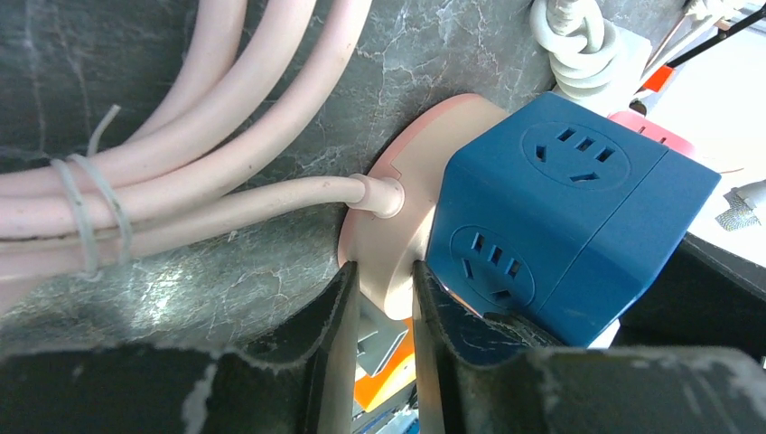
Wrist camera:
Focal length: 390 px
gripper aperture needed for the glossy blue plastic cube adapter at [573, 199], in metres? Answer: ~0.058 metres.
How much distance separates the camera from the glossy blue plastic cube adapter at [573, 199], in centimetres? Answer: ~10.2 centimetres.
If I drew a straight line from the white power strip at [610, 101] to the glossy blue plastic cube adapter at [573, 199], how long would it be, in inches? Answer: ~6.2 inches.
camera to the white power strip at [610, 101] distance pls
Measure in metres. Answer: ~0.223 metres.
